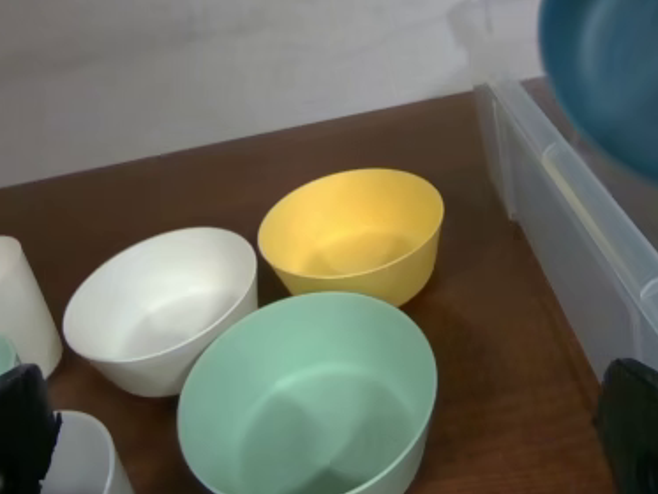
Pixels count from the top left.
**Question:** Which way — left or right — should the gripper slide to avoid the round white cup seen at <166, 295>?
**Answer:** right

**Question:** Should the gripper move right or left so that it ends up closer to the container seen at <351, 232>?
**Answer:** right

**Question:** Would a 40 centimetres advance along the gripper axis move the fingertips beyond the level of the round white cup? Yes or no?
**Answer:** yes

